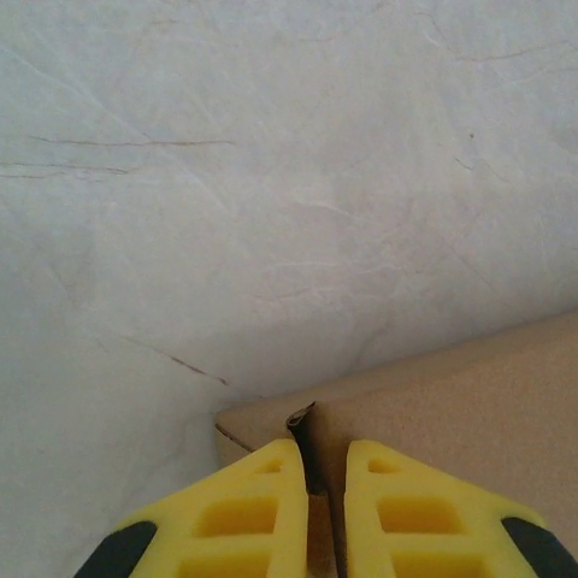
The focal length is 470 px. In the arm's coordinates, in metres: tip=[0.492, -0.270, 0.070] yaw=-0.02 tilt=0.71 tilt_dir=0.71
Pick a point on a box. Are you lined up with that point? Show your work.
Box: pixel (546, 410)
Going straight down, the gripper lands at: (250, 425)
Offset right in the image ≈ 0.076 m
Offset up in the image ≈ 0.001 m
Image right, in the arm's axes = (cos(yaw), sin(yaw)) = (cos(-0.02), sin(-0.02)) = (1.000, -0.020)
Image up, in the arm's axes = (-sin(yaw), cos(yaw)) = (0.020, 1.000)
Move = offset right * image right + offset up * image up = 0.076 * (1.000, -0.020) + 0.001 * (0.020, 1.000) = (0.076, -0.001) m
Goal = tip + move = (0.492, -0.270) + (0.076, -0.001) = (0.568, -0.271) m
Distance to move = sqrt(0.076^2 + (-0.001)^2) = 0.076 m
Lined up (within 0.02 m)? 0.076 >= 0.02, so no
